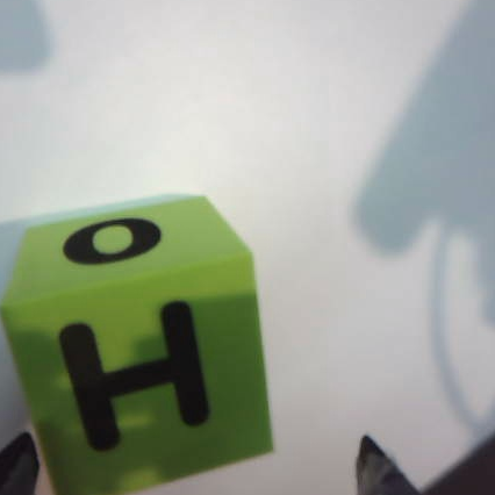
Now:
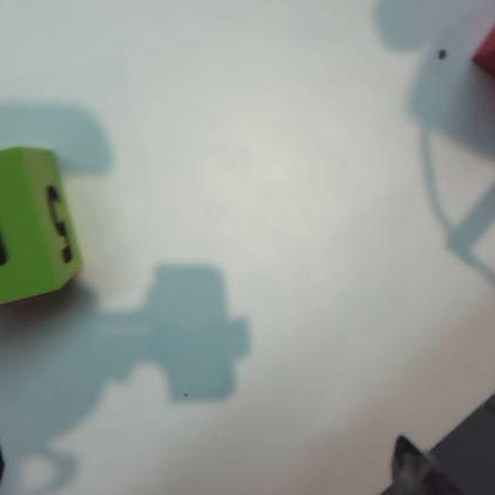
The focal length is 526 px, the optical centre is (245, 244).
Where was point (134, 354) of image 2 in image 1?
hidden
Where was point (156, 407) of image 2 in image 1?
hidden
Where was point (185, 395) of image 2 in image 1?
hidden
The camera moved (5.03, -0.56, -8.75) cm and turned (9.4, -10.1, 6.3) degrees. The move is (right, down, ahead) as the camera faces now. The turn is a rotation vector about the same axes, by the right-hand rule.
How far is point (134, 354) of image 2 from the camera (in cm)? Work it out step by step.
In image 1: hidden, so can't triangulate
Depth ≈ 24.5 cm
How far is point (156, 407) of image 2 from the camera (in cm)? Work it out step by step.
In image 1: hidden, so can't triangulate
Depth ≈ 24.9 cm
